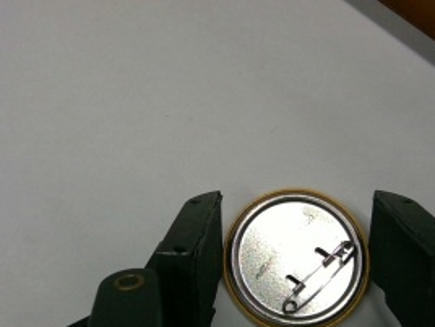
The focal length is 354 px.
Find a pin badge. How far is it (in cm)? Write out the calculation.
Location: (296, 262)
Edges: (226, 261), (367, 261)
Size in the image = 367 - 226 = 141 px
True size ≈ 3.6 cm
Depth = focal length × true size / size in the image = 354 × 3.6 / 141 = 9.0 cm
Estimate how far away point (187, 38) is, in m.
0.147
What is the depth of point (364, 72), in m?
0.137
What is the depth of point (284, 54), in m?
0.142
